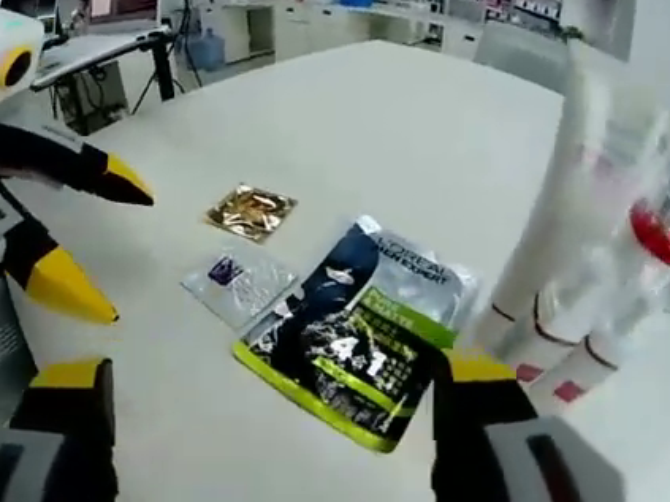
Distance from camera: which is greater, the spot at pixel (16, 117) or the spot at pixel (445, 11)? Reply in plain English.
Comparing the spot at pixel (445, 11) and the spot at pixel (16, 117), the more distant object is the spot at pixel (445, 11).

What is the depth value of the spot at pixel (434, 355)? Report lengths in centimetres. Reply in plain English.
The camera is separated from the spot at pixel (434, 355) by 20.3cm.

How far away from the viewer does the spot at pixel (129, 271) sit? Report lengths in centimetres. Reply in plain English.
The scene depth at the spot at pixel (129, 271) is 23.1cm.

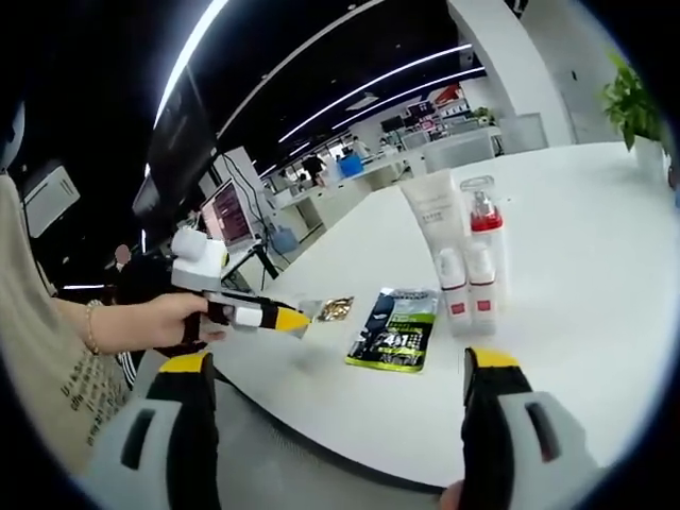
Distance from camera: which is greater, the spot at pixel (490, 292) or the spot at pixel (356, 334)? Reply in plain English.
Comparing the spot at pixel (356, 334) and the spot at pixel (490, 292), the more distant object is the spot at pixel (356, 334).

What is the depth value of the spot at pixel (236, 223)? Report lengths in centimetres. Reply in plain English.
The camera is separated from the spot at pixel (236, 223) by 72.5cm.

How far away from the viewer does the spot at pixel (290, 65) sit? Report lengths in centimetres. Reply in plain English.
The scene depth at the spot at pixel (290, 65) is 236.7cm.

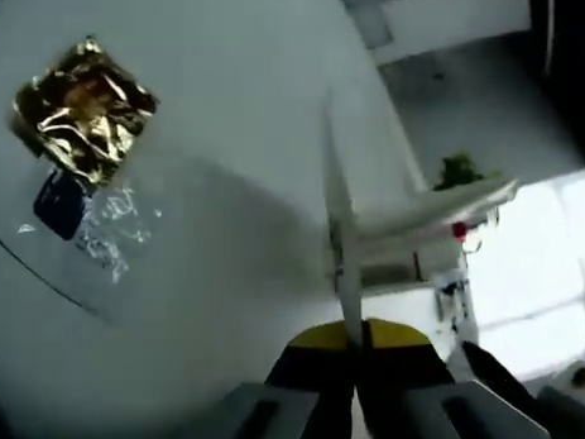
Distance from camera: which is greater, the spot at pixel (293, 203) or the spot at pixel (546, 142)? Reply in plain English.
Comparing the spot at pixel (546, 142) and the spot at pixel (293, 203), the more distant object is the spot at pixel (546, 142).

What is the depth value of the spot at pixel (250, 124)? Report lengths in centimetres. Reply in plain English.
The camera is separated from the spot at pixel (250, 124) by 19.7cm.

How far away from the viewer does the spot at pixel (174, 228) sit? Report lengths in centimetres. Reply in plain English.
The scene depth at the spot at pixel (174, 228) is 12.6cm.

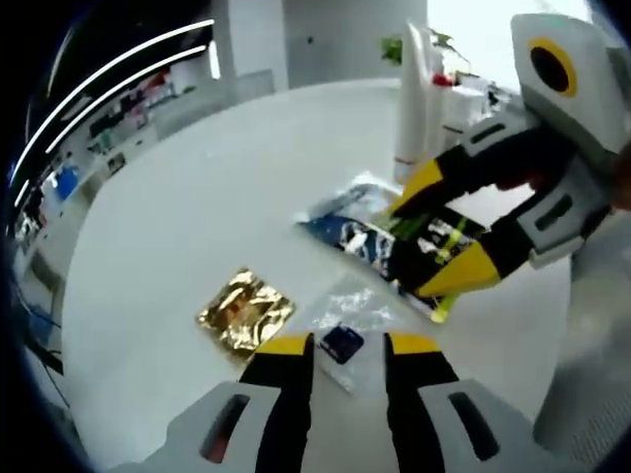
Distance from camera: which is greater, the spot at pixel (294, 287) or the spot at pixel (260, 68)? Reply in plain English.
Comparing the spot at pixel (260, 68) and the spot at pixel (294, 287), the more distant object is the spot at pixel (260, 68).

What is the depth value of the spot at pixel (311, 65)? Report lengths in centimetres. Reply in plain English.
The camera is separated from the spot at pixel (311, 65) by 236.4cm.

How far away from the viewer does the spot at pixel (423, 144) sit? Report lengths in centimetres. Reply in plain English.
The scene depth at the spot at pixel (423, 144) is 19.2cm.

